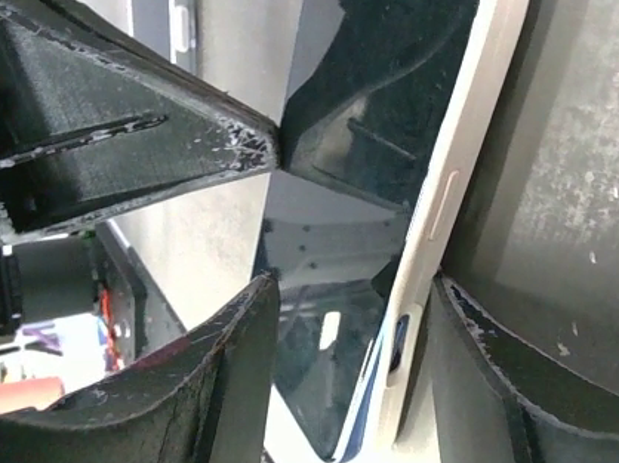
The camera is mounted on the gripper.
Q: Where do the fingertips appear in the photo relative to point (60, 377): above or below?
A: Above.
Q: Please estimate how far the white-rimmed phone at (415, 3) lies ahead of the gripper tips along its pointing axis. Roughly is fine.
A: About 35 mm.
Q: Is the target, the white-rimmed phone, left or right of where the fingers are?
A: Right.
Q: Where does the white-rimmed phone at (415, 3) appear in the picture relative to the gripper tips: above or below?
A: Above.
